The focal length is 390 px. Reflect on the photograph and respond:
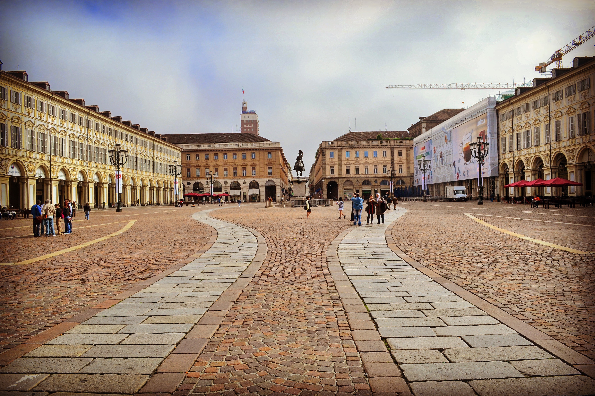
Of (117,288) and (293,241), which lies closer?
(117,288)

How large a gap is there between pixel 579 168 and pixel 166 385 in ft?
137

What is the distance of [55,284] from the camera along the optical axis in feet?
22.2

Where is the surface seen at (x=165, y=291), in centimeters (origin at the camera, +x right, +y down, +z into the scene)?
(-208, 147, 611)

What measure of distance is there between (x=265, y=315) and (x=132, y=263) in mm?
5175

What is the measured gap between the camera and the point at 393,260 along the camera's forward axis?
8.74m

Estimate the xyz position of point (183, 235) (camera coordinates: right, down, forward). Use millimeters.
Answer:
(-4400, 1447, 14875)

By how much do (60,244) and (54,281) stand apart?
6.57 meters

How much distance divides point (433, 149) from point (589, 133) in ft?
231

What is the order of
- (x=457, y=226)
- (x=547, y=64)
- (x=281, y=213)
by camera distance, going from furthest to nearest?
(x=281, y=213) → (x=457, y=226) → (x=547, y=64)

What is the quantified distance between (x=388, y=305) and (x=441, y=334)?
1189 mm

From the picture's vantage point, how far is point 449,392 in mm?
2793

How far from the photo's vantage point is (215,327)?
4.36 meters

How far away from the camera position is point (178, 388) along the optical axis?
2990 mm

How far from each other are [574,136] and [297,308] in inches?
1568

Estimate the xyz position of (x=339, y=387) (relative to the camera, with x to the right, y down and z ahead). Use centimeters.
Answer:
(33, 145, 297)

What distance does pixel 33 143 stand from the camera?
36344 millimetres

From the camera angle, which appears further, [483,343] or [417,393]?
[483,343]

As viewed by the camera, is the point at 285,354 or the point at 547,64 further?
the point at 547,64

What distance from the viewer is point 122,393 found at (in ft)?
9.48

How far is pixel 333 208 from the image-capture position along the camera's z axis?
131 feet

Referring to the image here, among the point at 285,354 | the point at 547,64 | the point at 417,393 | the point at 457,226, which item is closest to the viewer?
the point at 417,393

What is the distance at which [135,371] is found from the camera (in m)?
3.25
